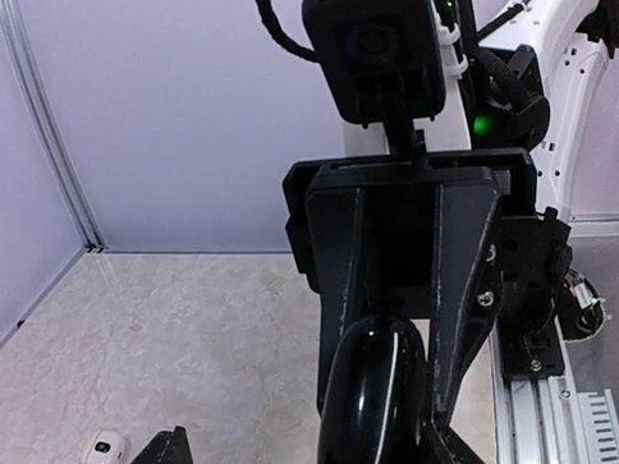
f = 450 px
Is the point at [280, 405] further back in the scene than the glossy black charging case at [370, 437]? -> yes
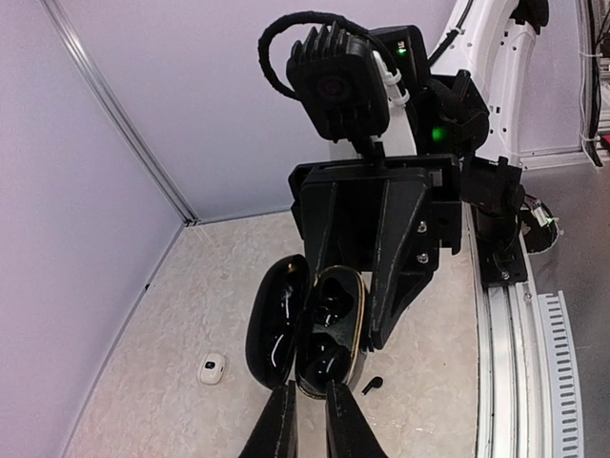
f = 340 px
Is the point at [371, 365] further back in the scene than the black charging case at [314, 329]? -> yes
